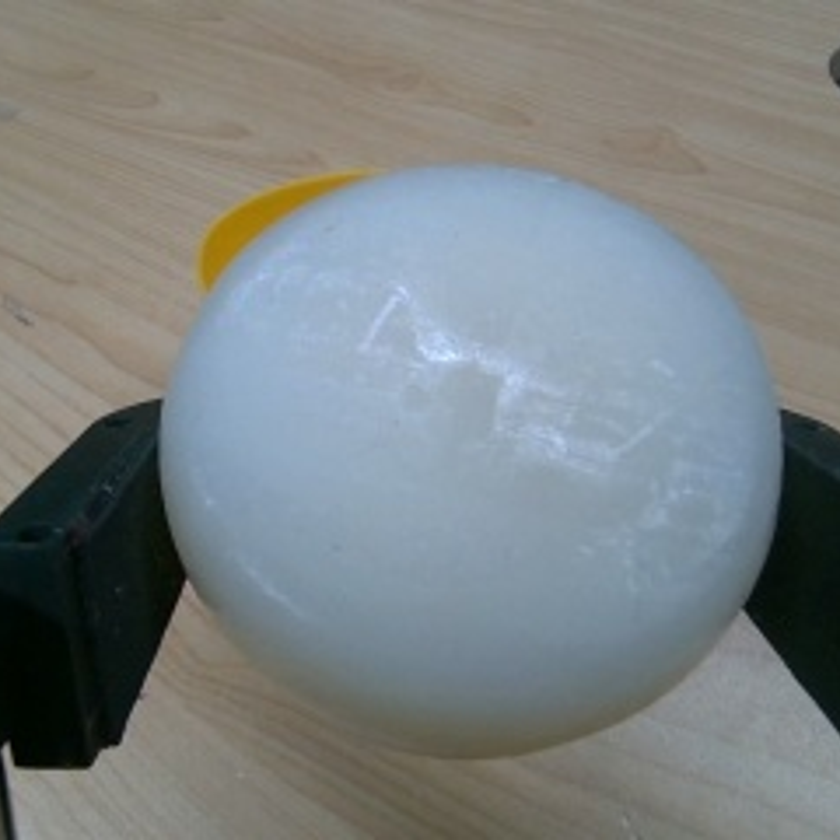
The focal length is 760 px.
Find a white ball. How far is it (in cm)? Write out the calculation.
Location: (474, 418)
Edge pixels: (217, 284), (727, 624)
Size in the image = √((727 - 217)² + (624 - 284)²) = 613 px
Physical size ≈ 6.0 cm
Distance from the camera = focal length × physical size / size in the image = 760 × 6.0 / 613 = 7.4 cm
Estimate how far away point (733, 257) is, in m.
0.25
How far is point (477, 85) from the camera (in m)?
0.31
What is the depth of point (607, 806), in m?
0.16
